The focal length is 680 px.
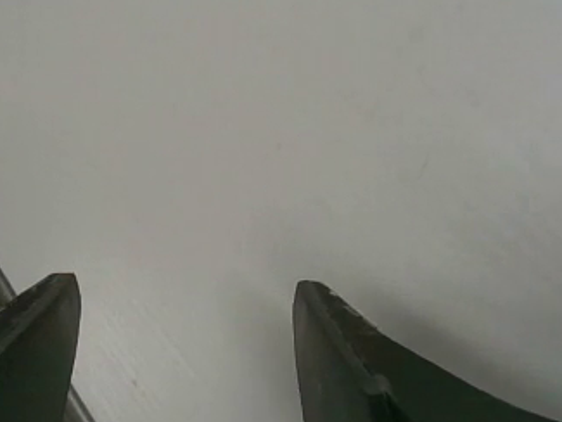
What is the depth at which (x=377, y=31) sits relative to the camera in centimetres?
18.2

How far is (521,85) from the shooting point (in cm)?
15.9

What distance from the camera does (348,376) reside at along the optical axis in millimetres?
96

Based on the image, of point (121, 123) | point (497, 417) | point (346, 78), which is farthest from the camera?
point (121, 123)

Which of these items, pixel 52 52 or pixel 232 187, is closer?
pixel 232 187

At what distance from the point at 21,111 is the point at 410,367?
0.863ft

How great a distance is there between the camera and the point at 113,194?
0.868 feet

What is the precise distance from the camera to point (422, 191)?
177 millimetres

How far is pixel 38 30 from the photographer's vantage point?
0.292 meters

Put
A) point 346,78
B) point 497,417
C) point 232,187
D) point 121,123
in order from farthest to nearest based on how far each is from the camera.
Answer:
point 121,123, point 232,187, point 346,78, point 497,417

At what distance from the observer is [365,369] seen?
9.4cm

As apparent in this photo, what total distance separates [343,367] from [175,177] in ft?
0.494

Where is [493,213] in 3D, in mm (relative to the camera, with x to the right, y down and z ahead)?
(50, 1, 165)

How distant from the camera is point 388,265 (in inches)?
7.27

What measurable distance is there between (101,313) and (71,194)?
5.3 cm

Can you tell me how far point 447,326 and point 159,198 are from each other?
116 mm

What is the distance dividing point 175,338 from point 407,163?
0.374ft

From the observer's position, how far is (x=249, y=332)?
0.220 m

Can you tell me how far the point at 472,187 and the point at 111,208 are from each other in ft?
0.491

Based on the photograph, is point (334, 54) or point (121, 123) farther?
point (121, 123)

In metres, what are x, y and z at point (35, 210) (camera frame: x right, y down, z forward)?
(-0.115, 0.000, 0.306)

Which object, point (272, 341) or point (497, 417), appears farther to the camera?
point (272, 341)

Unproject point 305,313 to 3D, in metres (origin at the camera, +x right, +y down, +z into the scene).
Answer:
(0.005, 0.021, 0.137)
